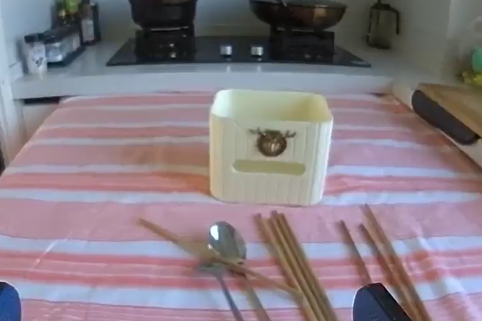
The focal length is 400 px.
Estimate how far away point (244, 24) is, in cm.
144.0
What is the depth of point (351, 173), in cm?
60.2
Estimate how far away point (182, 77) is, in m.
0.96
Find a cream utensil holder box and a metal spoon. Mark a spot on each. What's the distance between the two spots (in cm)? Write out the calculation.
Cream utensil holder box: at (269, 140), depth: about 49.3 cm
Metal spoon: at (226, 241), depth: about 44.7 cm
Gap in the image plane: about 13.4 cm
Depth gap = 49.3 - 44.7 = 4.6 cm
Total distance = sqrt(gap in the image plane^2 + depth gap^2) = sqrt(13.4^2 + 4.6^2) = 14.2 cm
